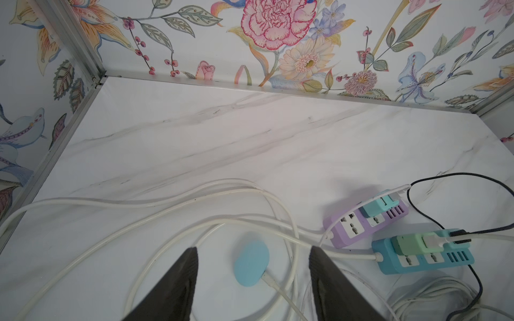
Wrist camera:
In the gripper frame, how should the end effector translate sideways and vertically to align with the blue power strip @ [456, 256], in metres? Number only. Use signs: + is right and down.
(0.336, 0.188)

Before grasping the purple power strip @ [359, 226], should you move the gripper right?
Yes

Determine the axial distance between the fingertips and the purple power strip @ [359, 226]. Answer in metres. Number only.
0.158

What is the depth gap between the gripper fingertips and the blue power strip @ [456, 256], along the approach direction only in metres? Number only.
0.134

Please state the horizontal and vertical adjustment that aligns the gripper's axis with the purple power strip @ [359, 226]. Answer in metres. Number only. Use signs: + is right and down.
(0.177, 0.147)

